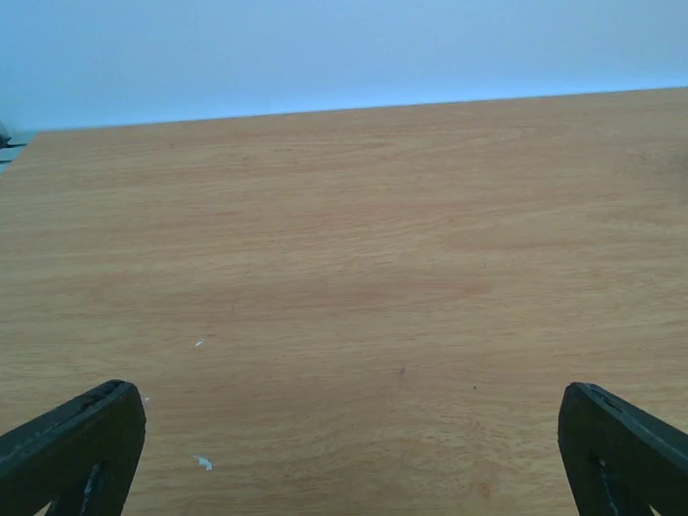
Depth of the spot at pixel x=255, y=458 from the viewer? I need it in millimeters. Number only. 181
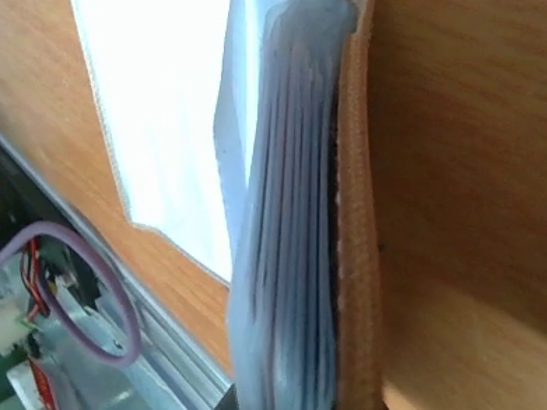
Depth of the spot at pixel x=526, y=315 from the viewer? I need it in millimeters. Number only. 92
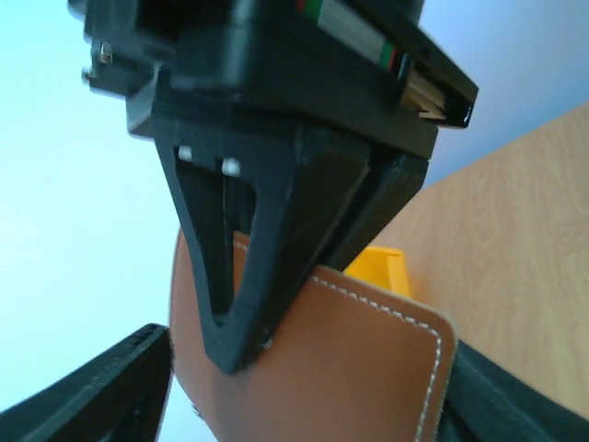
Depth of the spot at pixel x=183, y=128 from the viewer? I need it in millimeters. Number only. 94
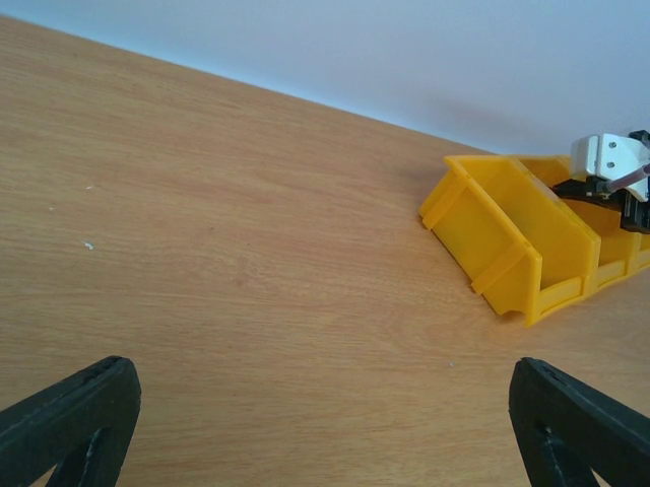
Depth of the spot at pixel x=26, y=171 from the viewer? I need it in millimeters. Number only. 304
